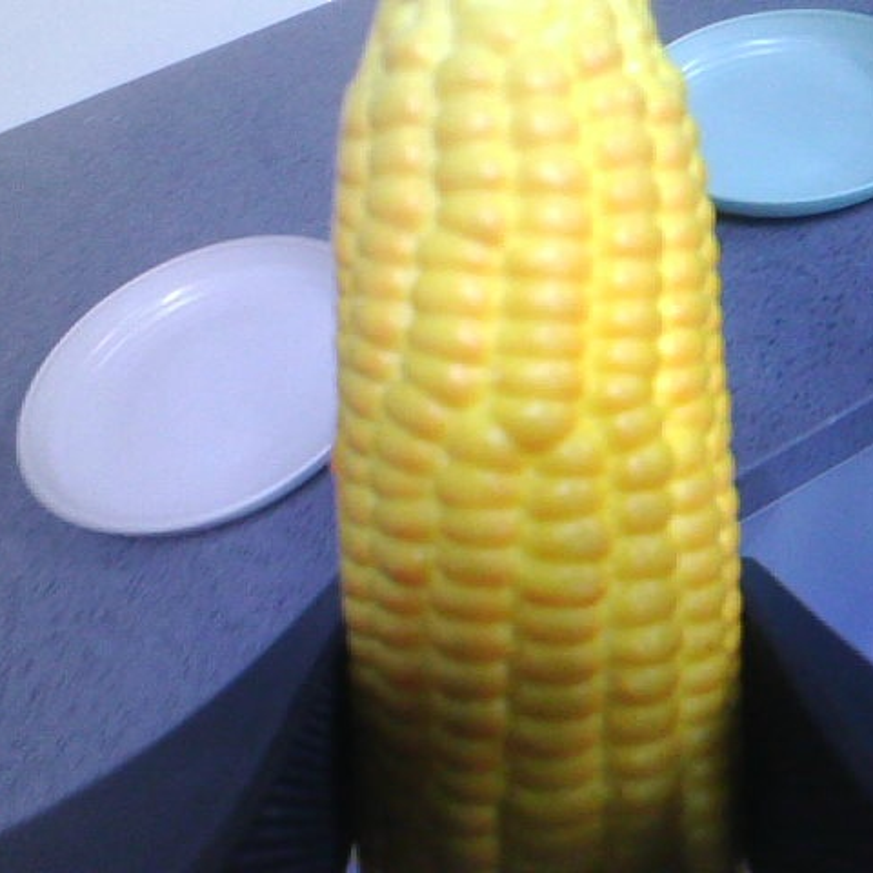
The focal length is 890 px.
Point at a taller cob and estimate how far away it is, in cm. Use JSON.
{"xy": [533, 464], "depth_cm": 8.6}
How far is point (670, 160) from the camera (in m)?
0.091
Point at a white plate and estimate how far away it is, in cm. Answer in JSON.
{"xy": [182, 408], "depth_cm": 49.3}
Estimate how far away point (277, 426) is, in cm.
47.0
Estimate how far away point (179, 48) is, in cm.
76.7
